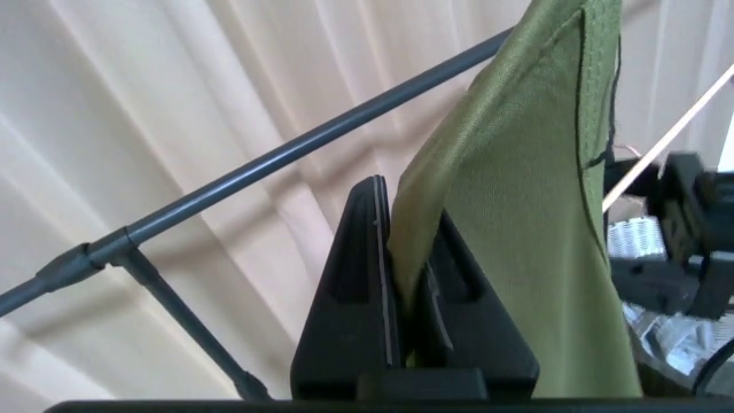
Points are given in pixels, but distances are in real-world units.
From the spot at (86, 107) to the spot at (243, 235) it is 29 cm.
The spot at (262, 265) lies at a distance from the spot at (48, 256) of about 31 cm.
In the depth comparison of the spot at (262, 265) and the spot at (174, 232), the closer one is the spot at (174, 232).
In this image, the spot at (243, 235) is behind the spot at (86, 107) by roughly 18 cm.
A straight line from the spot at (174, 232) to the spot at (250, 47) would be 30 cm long.
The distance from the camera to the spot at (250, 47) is 52 cm.
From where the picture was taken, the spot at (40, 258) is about 52 cm away.
